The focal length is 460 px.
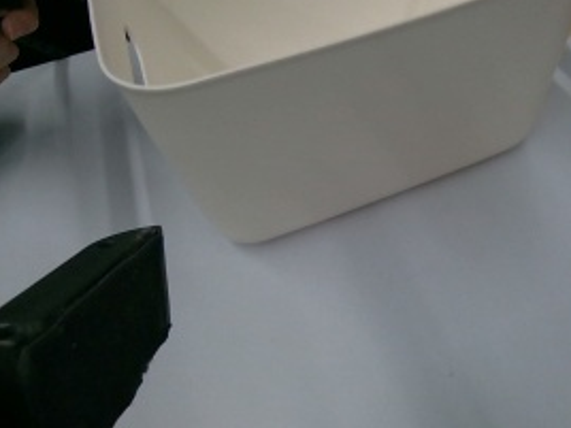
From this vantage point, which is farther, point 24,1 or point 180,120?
point 24,1

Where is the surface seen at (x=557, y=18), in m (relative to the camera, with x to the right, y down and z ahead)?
(0.142, -0.103, 0.224)

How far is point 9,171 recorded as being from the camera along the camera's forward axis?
400mm

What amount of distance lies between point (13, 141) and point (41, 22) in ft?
0.37

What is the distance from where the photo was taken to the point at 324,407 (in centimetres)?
25.3

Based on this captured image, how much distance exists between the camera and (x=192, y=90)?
0.20 metres

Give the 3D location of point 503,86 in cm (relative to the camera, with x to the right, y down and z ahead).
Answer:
(12.7, -7.4, 25.3)

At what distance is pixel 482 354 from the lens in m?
0.25

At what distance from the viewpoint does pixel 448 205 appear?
308mm

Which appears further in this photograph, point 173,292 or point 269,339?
point 173,292

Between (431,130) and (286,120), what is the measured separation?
0.10 m

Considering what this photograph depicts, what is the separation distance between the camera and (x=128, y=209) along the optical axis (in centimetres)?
35.8

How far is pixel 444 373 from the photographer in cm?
24.9

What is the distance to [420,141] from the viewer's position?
27.1 cm

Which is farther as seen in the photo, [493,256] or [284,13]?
[284,13]

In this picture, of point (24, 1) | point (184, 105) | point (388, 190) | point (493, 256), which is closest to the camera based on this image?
point (184, 105)

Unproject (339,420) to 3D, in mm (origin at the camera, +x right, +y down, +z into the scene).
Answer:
(30, 111, 247)

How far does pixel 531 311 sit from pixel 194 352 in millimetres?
201

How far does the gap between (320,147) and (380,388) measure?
136 millimetres

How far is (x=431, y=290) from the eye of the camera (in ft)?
0.91

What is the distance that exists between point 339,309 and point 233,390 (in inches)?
2.99

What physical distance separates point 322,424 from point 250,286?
0.10 m

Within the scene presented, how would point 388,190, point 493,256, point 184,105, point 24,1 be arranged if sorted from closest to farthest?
point 184,105 → point 493,256 → point 388,190 → point 24,1
